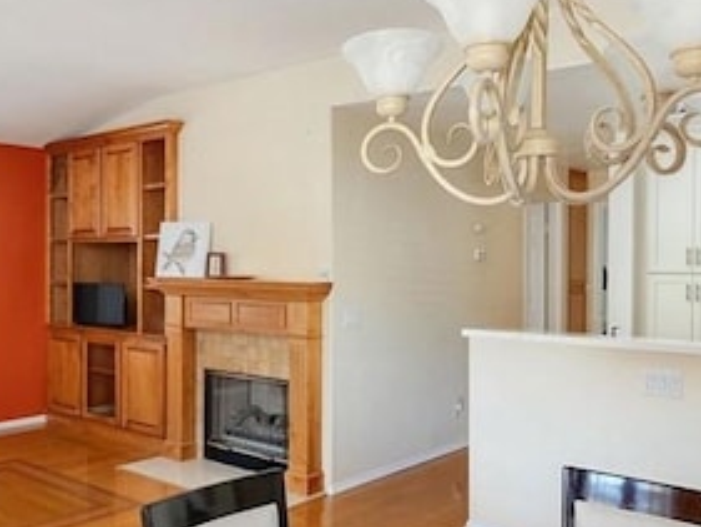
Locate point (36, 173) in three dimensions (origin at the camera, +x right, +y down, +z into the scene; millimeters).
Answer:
(-2800, -795, 6343)

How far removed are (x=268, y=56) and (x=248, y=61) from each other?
0.19m

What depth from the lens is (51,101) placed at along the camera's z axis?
529 cm

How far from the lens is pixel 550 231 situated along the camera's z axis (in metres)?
7.20

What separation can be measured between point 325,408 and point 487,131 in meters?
3.18

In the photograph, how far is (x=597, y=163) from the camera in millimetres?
2150

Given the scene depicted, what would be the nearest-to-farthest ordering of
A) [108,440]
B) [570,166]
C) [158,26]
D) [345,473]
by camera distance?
1. [158,26]
2. [345,473]
3. [108,440]
4. [570,166]

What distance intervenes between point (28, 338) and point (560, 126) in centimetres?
466

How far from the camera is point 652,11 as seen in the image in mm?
1430

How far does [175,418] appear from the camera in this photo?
205 inches

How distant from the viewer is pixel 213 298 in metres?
4.98

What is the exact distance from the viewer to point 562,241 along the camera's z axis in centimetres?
729

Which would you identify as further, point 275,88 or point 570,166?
point 570,166

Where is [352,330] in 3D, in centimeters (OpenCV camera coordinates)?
(0, 43, 470)

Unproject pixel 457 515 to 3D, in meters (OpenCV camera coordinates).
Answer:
(0.59, 1.42, 4.22)

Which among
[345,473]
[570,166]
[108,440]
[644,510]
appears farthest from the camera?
[570,166]

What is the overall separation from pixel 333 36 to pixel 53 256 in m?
3.68

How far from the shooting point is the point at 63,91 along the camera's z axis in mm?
5107

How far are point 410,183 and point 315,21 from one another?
1.68 m

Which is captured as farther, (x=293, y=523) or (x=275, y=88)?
(x=275, y=88)

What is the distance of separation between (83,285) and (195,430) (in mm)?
1724

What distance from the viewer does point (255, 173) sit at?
497 cm

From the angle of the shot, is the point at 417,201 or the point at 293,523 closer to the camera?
the point at 293,523
